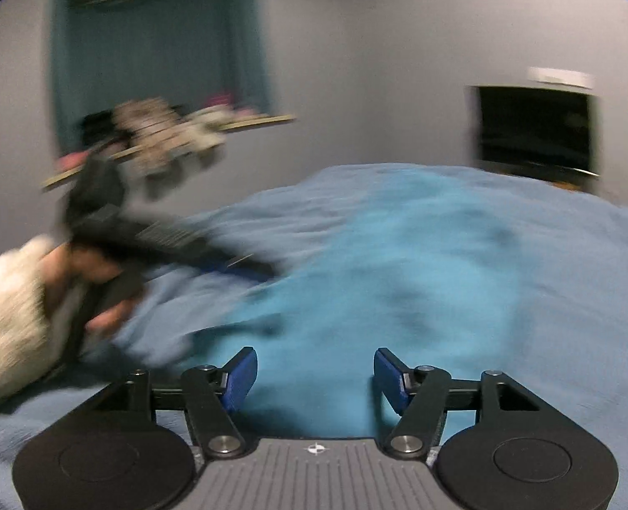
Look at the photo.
What's the camera's distance to pixel (x=549, y=156)? Tell me briefly.
Pixel (x=549, y=156) has a depth from the camera of 1.52 m.
Compute the norm of the vector from pixel (x=302, y=127) to pixel (x=544, y=372). Tell me briefly.
From pixel (x=302, y=127) to pixel (x=544, y=372) it is 2.47 m.
Report the depth value at pixel (x=319, y=123). Tell me briefly.
The camera sees pixel (x=319, y=123) at a depth of 2.49 m.
Which of pixel (x=544, y=372) and pixel (x=302, y=127) is at the greater distance from the camera? Answer in a sentence.
Looking at pixel (x=544, y=372) and pixel (x=302, y=127), the one further back is pixel (x=302, y=127).
Answer this for the image: pixel (x=394, y=39) closer to the camera than pixel (x=482, y=101)? Answer yes or no.
no
what is distance of pixel (x=547, y=139) to the camera
Answer in a sentence.
The distance between the camera and pixel (x=547, y=139) comes out to 1.48 m.
